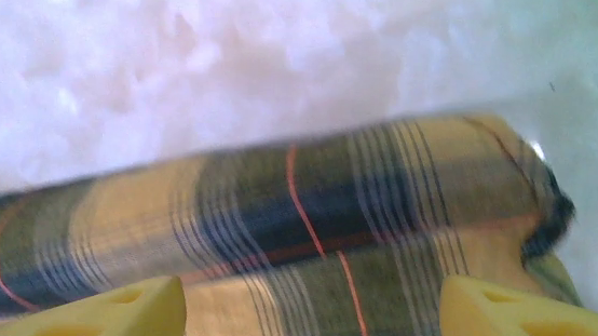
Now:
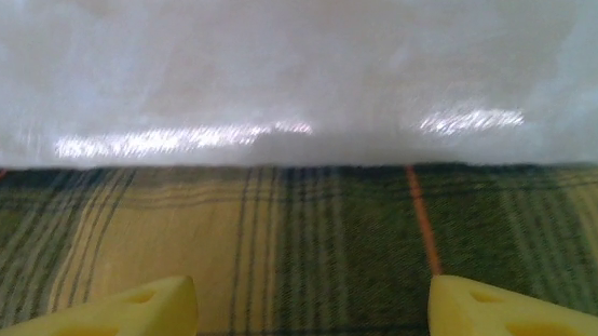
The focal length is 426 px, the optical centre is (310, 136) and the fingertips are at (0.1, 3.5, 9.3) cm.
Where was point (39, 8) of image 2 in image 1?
[85, 114]
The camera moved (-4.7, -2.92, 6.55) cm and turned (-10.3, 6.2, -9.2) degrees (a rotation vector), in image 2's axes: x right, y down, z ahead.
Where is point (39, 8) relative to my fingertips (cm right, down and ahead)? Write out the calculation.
Same point in image 1: (85, 114)
Lens distortion: small
Without the rotation = (85, 114) rotated by (10.3, -6.2, 9.2) degrees = (27, -12)
Shift in y = -12 − 8 = -20 px
Pixels from centre = -12 − 136 = -148 px
Depth = (focal length × move down − pixels from centre × move ahead) / shift = (426 × (-2.92) − (-148) × 6.55) / (-20) = (-1243.92 − (-969.4)) / (-20) = -274.52 / (-20) = 13.7 cm
Right of the camera ≈ -8.9 cm
Down from the camera ≈ -4.2 cm
From the fingertips = (right, down, depth) − fingertips = (-8.9, -4.2, 13.7) − (0.1, 3.5, 9.3) = (-9.0, -7.7, 4.4) cm
Would closing now pinch that exact spot? no
